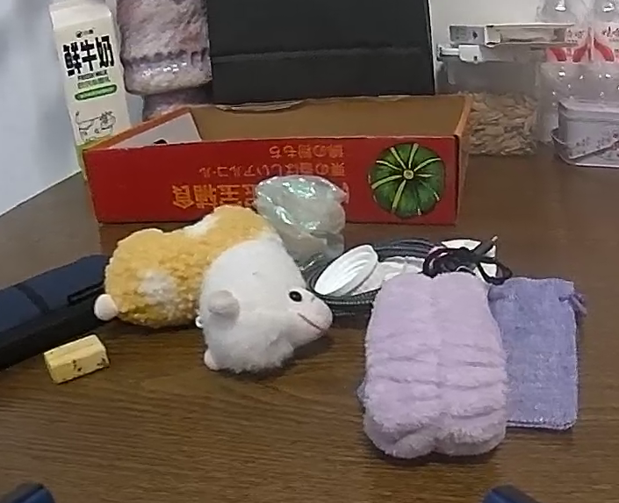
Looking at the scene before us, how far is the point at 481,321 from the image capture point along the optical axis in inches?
9.89

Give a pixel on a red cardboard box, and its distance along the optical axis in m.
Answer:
(196, 176), 0.534 m

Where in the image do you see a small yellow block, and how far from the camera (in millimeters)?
(76, 360), 322 millimeters

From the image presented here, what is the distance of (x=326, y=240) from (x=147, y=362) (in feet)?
0.491

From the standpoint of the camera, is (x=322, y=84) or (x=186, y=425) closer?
(x=186, y=425)

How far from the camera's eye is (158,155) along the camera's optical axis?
53.5 centimetres

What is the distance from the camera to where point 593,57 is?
2.260ft

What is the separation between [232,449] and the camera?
0.260 metres

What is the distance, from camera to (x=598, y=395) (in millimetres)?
272

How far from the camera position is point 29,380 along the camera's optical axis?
1.070 ft

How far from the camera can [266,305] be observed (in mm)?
302

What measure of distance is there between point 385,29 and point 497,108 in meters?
0.148

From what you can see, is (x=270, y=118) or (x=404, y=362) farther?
(x=270, y=118)

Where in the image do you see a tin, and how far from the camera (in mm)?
(608, 130), 635 mm

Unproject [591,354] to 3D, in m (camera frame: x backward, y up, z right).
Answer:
(-0.307, -0.049, 0.144)

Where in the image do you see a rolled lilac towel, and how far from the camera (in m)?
(432, 376), 0.229 m

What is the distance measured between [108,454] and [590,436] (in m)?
0.206

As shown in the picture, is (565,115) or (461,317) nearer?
(461,317)

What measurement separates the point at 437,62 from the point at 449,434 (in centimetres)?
55.1

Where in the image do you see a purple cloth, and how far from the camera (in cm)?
(537,354), 29.8 cm

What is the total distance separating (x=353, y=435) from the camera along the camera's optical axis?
0.861 ft

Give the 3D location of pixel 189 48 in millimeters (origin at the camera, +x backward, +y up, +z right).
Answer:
(-736, 242, -138)

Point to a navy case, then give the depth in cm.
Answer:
[15,319], 34.5 cm
